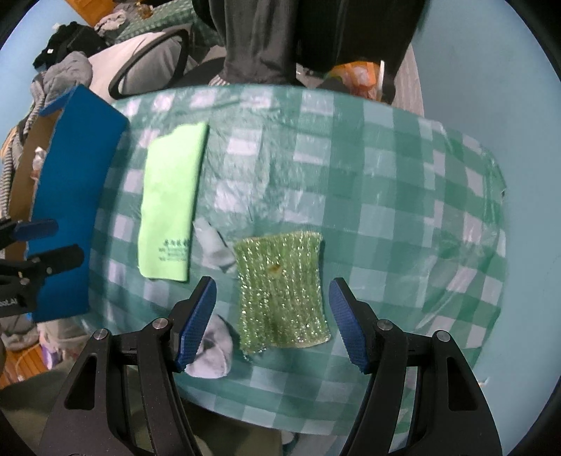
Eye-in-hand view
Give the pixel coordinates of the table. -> (403, 182)
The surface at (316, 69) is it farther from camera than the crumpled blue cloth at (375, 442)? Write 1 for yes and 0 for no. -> Not in the image.
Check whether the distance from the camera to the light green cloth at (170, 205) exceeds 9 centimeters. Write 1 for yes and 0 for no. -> 1
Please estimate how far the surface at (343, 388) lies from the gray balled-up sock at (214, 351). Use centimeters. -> 13.5 centimeters.
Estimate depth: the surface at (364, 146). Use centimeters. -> 19.4 centimeters.
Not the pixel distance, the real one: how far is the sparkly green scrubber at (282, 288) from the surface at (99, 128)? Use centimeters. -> 30.5 centimeters.
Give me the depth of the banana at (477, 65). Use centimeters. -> Banana not found.
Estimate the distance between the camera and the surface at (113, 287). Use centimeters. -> 21.8 centimeters.
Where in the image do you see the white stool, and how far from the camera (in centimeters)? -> No white stool visible.
